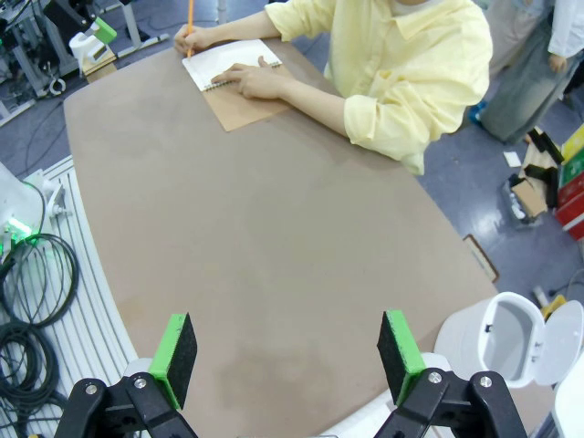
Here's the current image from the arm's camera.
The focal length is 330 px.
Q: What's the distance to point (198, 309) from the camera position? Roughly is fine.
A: 494 millimetres
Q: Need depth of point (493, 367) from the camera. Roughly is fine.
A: 461 millimetres
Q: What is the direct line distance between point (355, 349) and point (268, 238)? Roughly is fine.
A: 228 millimetres
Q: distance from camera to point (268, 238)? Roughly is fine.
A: 552 millimetres
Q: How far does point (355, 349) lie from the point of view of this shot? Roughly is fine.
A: 486 millimetres
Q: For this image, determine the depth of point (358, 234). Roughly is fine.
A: 567 millimetres
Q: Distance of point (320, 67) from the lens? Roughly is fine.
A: 2012 millimetres
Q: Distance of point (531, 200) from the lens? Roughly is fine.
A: 1597 millimetres
